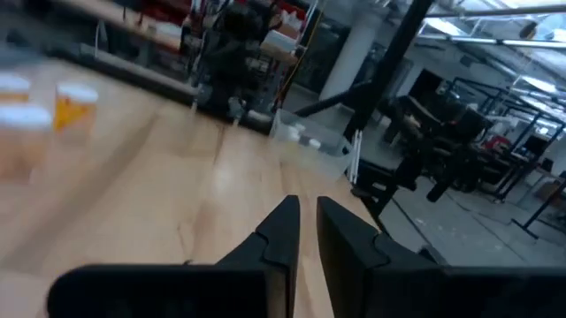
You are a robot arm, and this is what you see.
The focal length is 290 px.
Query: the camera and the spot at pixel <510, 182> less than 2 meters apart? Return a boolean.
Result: false
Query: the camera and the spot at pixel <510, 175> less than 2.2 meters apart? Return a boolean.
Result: false
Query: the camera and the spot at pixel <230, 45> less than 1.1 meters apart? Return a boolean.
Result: true
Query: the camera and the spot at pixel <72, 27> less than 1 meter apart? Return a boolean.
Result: false
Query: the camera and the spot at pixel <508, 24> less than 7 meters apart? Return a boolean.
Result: true
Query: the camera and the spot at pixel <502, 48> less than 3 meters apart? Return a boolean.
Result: false
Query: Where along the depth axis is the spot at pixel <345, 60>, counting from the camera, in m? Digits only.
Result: 4.51
